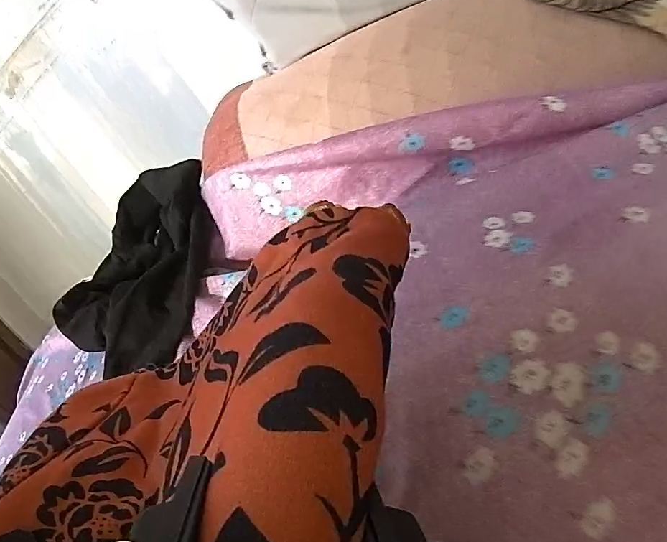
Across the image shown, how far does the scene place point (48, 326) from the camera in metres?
1.073

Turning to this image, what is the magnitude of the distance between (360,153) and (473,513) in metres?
0.378

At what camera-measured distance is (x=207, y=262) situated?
550mm

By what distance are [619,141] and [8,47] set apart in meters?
1.033

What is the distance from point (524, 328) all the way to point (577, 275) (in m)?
0.060

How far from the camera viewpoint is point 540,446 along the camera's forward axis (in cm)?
18.9

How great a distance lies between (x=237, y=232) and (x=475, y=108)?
0.319 meters

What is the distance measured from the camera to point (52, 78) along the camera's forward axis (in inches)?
27.74

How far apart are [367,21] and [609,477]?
1.876 ft

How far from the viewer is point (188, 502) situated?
7.5 cm

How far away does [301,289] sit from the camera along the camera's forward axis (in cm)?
12.2

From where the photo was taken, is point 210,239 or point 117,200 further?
point 117,200

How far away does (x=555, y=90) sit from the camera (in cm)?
39.8

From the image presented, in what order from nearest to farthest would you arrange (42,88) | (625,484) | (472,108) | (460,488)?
(625,484)
(460,488)
(472,108)
(42,88)

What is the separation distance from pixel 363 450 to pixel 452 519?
132 millimetres

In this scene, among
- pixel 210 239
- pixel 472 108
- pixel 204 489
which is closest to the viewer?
pixel 204 489

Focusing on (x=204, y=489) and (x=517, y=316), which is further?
(x=517, y=316)

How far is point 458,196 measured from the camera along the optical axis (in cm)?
41.1

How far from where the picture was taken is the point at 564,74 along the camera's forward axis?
0.395m

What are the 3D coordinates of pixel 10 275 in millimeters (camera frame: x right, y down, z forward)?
(-863, -26, 972)

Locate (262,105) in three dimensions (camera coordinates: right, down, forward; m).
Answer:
(-0.083, -0.211, 0.530)

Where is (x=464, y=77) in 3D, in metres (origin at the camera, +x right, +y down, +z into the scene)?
(0.144, -0.211, 0.432)

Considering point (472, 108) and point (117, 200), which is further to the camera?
point (117, 200)
